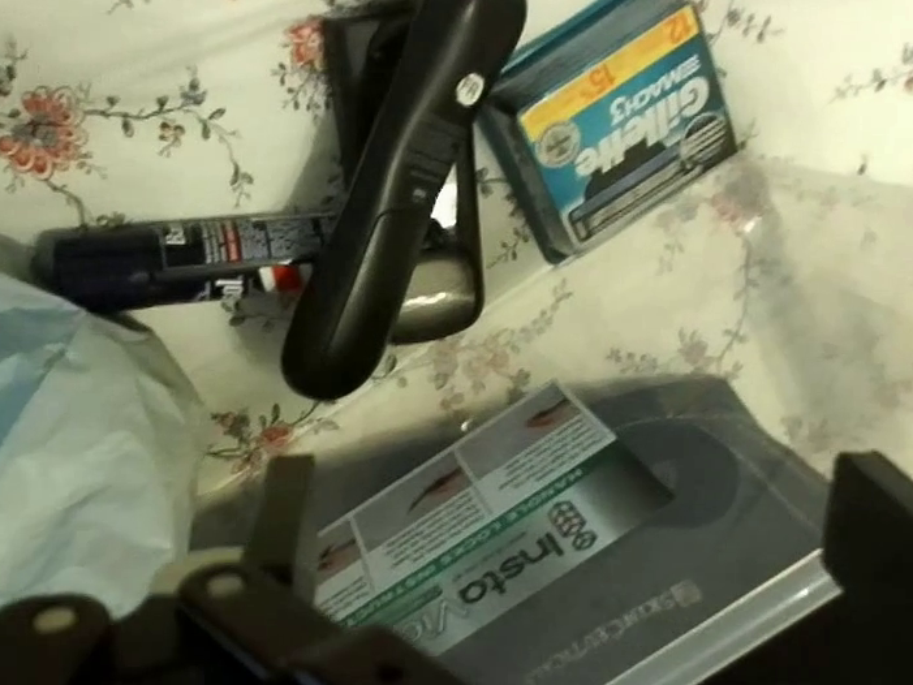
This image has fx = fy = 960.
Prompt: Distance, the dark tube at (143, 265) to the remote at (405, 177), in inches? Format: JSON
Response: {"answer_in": 4.6}

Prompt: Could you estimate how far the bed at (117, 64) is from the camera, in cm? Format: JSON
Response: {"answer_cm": 38.3}

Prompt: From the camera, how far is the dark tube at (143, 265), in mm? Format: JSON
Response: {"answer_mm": 402}

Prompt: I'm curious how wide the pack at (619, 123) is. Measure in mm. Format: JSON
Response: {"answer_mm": 100}

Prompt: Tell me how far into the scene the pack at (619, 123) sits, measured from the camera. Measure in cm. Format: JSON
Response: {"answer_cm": 41.3}

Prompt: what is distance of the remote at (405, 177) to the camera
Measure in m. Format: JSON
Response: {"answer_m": 0.390}

